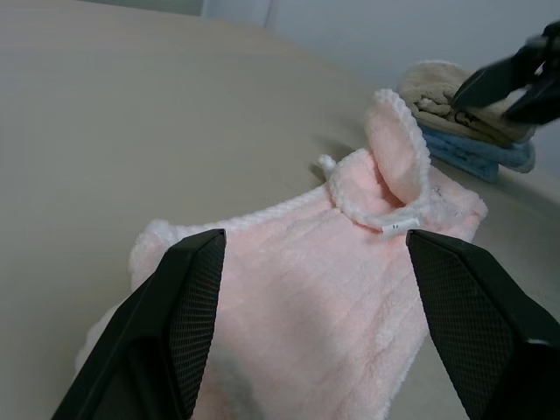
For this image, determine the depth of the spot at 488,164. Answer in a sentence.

I'd estimate 40.8 cm.

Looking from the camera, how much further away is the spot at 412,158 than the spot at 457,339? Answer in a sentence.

It's 17.0 cm farther away.

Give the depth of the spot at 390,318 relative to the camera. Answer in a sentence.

It's 17.4 cm away.

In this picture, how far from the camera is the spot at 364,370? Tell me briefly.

14.6 cm.

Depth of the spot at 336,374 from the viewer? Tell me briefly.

Approximately 14.1 cm.

